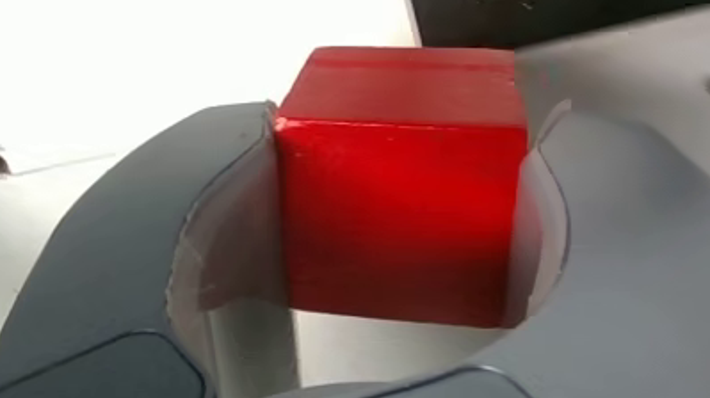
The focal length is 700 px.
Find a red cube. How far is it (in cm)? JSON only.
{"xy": [403, 143], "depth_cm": 11.0}
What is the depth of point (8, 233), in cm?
27.7
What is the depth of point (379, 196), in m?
0.115
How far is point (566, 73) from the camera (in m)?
0.193
